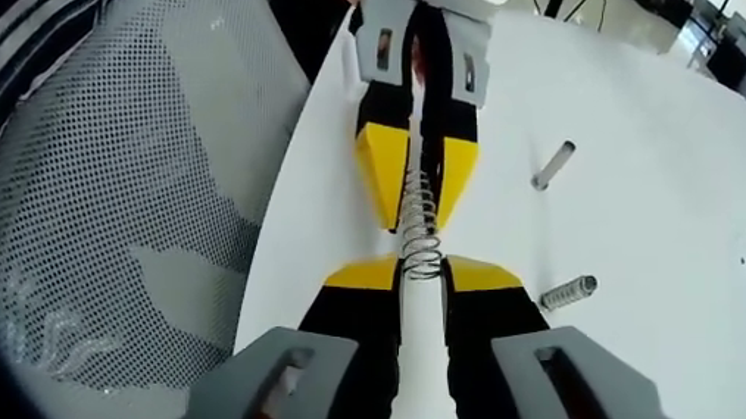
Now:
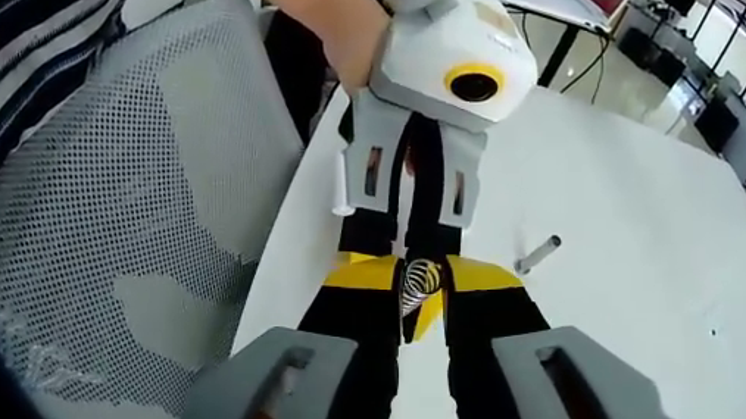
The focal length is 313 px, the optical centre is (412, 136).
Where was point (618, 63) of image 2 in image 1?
[625, 6]
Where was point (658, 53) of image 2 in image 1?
out of view
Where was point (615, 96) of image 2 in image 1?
[625, 36]
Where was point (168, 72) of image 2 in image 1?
[172, 18]
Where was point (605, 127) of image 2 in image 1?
[613, 54]
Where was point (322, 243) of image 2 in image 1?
[335, 170]
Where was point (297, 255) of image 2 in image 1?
[311, 184]
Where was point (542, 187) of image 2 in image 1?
[553, 108]
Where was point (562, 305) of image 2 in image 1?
[586, 221]
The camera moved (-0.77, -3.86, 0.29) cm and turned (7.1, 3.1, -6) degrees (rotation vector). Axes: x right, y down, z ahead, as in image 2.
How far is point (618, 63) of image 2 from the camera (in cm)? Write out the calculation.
Match in image 1: (625, 6)
Lens distortion: too large to triangulate
Depth by eye ≈ 322.4 cm
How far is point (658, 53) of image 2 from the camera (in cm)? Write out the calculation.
Match in image 1: out of view, so can't triangulate
Depth by eye ≈ 325.0 cm
